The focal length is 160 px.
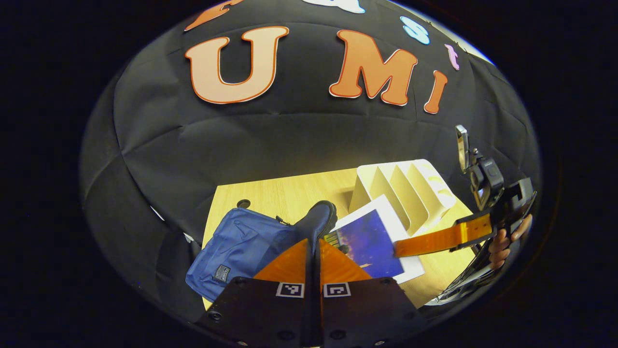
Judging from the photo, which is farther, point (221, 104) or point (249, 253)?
point (221, 104)

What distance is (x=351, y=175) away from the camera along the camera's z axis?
28.82 inches

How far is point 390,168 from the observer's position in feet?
1.63

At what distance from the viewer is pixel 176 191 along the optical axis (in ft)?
1.64

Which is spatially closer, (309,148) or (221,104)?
(221,104)

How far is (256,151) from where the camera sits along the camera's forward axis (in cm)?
56.4

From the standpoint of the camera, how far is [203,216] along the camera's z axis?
65.1 centimetres

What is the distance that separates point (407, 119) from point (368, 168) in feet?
1.28

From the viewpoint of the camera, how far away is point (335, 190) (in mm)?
659

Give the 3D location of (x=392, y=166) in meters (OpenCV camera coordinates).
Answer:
(0.301, -0.052, 0.494)

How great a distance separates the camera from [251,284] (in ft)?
0.21

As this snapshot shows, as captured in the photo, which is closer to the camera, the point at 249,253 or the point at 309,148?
the point at 249,253

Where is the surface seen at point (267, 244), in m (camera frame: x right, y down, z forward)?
(-0.105, 0.186, 0.351)

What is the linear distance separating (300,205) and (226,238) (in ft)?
1.05

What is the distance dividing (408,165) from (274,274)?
1.978 feet

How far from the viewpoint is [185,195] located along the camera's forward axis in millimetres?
541

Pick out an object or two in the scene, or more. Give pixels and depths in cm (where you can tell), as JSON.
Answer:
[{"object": "book", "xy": [372, 239]}, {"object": "blue schoolbag", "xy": [236, 246], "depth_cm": 32.7}, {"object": "white slotted bookshelf", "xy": [405, 193], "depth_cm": 46.0}]

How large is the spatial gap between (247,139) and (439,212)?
2.448 feet
